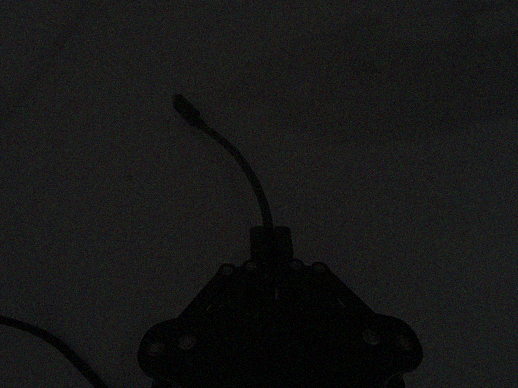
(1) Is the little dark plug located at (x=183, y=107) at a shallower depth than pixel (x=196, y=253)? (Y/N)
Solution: N.
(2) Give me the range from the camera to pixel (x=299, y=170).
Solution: Pixel (x=299, y=170) is at a depth of 0.216 m.
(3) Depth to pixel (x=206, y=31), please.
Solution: From where the picture was taken, pixel (x=206, y=31) is about 0.302 m away.
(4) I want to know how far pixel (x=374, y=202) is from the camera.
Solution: The estimated depth of pixel (x=374, y=202) from the camera is 0.196 m.
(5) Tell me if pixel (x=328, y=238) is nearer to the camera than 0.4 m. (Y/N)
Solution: Y.
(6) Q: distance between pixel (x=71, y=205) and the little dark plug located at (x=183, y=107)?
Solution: The distance of pixel (x=71, y=205) from the little dark plug located at (x=183, y=107) is about 0.123 m.
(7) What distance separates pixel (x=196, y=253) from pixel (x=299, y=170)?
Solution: The estimated distance from pixel (x=299, y=170) to pixel (x=196, y=253) is 0.089 m.
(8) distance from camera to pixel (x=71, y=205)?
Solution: Measured from the camera, pixel (x=71, y=205) is 0.259 m away.
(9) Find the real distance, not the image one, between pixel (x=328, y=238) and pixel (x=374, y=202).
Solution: Straight-line distance, pixel (x=328, y=238) to pixel (x=374, y=202): 0.036 m.
